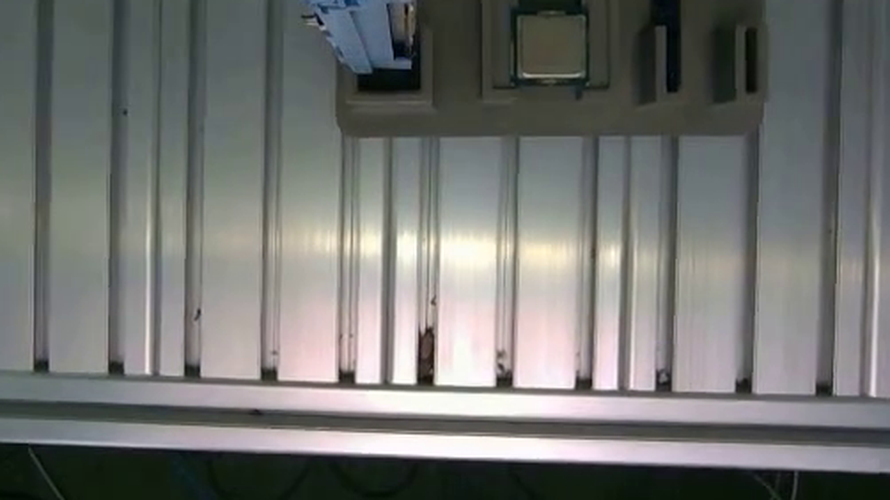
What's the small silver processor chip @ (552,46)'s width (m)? 0.033 m, roughly.
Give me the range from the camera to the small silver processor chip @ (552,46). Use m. I'd say 0.332 m.
